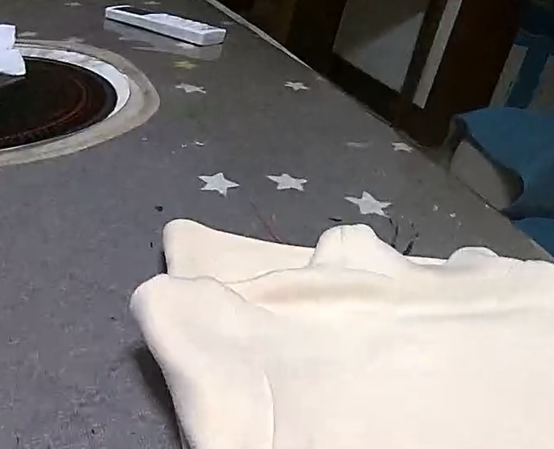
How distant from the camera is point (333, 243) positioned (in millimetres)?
266

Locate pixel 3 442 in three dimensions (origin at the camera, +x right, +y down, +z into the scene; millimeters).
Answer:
(-89, 64, 169)

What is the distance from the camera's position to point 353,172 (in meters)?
0.409

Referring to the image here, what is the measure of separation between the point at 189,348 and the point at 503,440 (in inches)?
4.13

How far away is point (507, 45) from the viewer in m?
2.466

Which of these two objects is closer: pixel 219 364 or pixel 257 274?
pixel 219 364

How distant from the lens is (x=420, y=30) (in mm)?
2526

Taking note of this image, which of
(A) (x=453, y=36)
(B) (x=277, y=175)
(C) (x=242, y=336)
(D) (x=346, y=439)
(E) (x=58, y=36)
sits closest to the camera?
(D) (x=346, y=439)

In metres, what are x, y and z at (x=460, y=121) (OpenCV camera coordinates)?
(0.379, -0.227, 1.230)

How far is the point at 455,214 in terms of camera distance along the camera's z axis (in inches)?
15.23

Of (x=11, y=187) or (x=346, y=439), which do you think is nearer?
(x=346, y=439)

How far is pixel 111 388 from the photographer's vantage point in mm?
199

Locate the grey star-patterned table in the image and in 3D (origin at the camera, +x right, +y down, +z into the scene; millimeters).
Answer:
[54,248], at (-103, 8, 266)

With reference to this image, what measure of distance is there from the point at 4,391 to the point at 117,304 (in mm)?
65

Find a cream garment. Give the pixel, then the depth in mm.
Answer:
[429,362], 210 mm

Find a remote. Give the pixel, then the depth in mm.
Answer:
[164, 25], 646 mm

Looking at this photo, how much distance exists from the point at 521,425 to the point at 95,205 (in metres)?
0.228

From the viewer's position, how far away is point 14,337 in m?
0.212

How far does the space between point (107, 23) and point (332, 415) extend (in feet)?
2.039

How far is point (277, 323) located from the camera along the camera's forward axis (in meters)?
0.212
